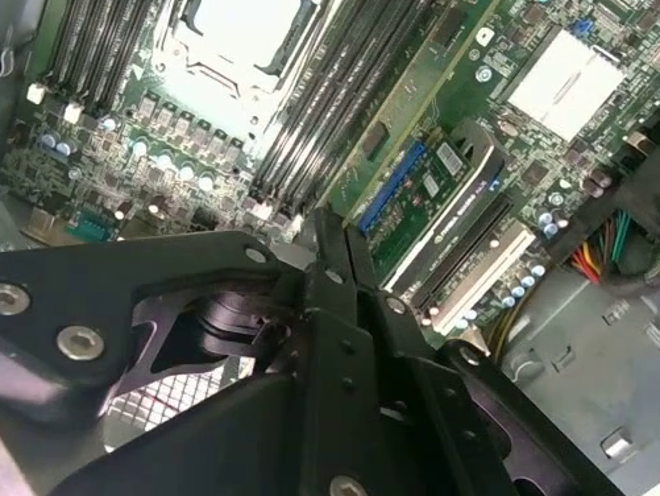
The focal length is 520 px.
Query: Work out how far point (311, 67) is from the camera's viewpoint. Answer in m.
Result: 0.278m.
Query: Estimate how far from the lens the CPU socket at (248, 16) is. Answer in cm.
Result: 25.8cm.
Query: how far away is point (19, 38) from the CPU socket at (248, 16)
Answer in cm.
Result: 11.9cm.
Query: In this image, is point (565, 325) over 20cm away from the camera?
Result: Yes.
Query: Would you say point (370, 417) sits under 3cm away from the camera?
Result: No.
